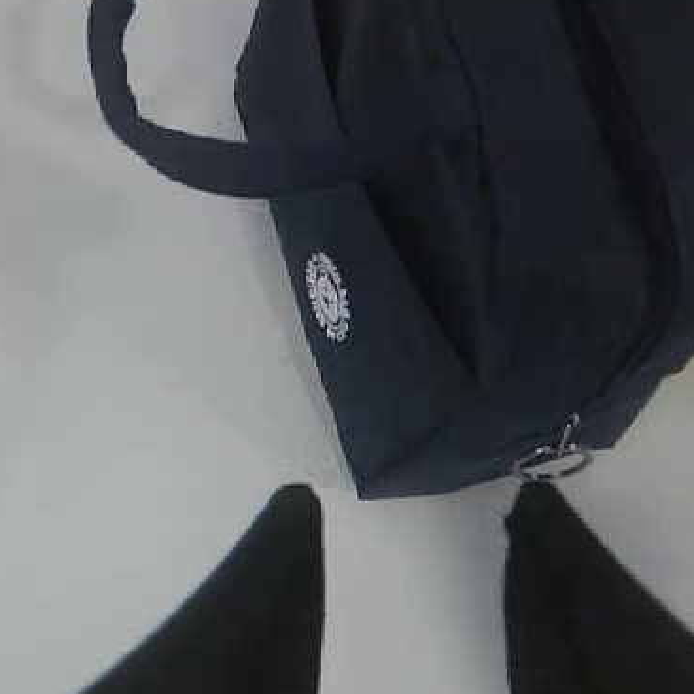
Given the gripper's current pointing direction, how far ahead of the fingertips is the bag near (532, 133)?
5.4 inches
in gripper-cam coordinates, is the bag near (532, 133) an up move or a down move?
Up
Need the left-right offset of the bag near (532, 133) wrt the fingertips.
Right: 1.2 inches
